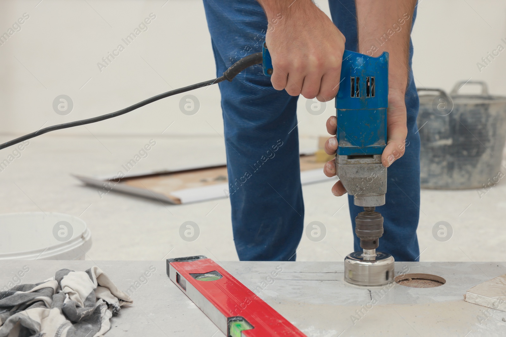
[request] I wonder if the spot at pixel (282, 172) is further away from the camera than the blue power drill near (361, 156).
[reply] Yes.
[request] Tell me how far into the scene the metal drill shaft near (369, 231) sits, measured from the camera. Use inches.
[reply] About 38.3 in.
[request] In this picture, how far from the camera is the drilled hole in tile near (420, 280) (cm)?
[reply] About 104.7 cm.
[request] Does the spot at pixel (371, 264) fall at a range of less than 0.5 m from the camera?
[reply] No.
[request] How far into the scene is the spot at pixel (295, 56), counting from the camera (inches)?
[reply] About 36.8 in.
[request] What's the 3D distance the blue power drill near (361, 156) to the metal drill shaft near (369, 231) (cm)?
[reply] About 10.9 cm.
